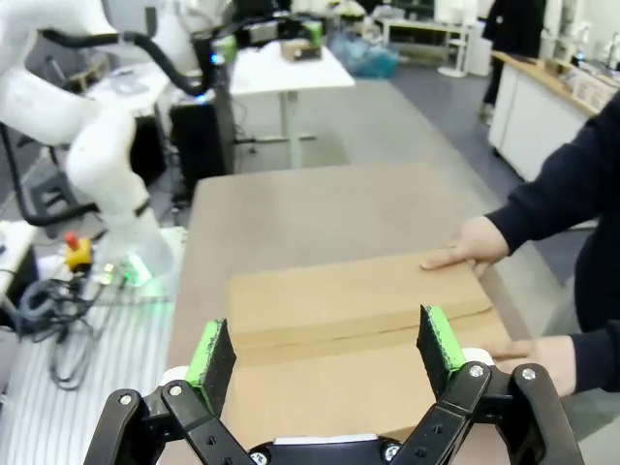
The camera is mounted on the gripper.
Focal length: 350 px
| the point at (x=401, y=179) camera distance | 83.8 centimeters |
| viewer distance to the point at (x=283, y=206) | 76.0 centimeters |
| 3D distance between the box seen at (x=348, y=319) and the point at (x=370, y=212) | 36.7 centimeters |
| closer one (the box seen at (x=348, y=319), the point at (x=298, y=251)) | the box seen at (x=348, y=319) |
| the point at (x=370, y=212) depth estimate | 74.3 centimeters |
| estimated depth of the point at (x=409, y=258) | 49.5 centimeters |
